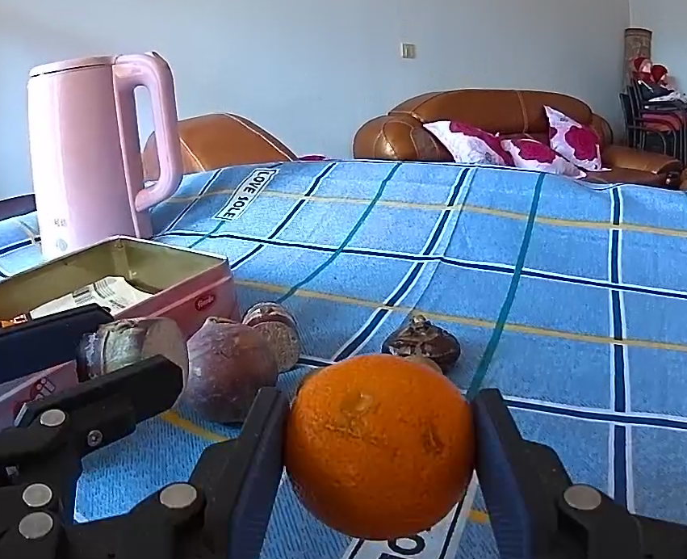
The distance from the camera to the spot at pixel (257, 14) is 225 centimetres.
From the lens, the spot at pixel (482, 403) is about 10 centimetres away.
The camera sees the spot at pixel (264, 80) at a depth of 239 centimetres.
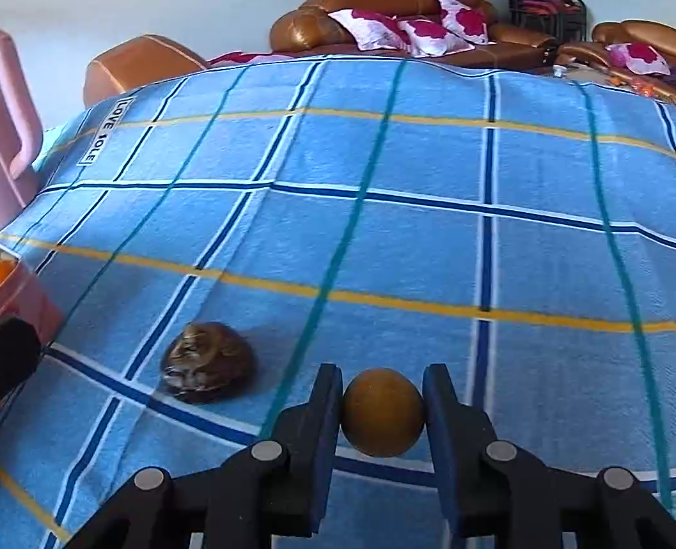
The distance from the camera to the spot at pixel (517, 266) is 19 centimetres.
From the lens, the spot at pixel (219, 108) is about 32 centimetres away.
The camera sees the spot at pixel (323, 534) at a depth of 11 centimetres.
